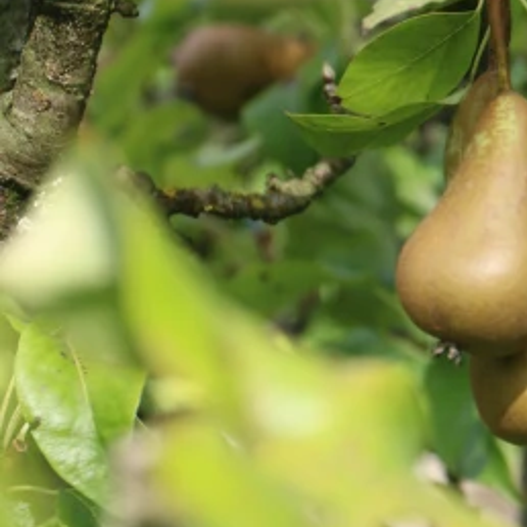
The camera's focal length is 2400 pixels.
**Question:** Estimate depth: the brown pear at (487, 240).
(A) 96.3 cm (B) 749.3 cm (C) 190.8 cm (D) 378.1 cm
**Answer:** (A) 96.3 cm

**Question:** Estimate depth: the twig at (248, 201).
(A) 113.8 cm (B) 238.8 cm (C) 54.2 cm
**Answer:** (A) 113.8 cm

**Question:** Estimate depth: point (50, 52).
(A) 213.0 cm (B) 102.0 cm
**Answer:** (B) 102.0 cm

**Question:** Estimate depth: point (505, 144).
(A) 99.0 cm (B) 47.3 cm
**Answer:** (A) 99.0 cm

